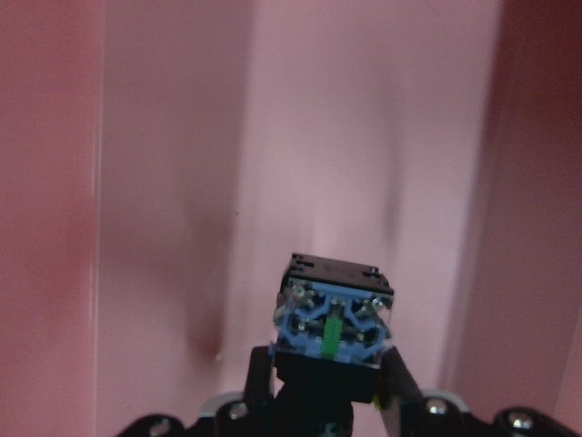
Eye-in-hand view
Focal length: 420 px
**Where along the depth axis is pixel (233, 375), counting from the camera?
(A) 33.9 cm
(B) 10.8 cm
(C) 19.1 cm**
C

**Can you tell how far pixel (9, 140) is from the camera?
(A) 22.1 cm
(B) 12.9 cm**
B

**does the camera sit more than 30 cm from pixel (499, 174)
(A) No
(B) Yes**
A

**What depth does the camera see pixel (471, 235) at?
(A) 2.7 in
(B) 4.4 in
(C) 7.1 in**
C

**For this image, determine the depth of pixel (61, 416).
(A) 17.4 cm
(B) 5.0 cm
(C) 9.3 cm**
A

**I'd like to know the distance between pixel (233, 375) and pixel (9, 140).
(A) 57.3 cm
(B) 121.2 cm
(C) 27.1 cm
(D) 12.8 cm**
D

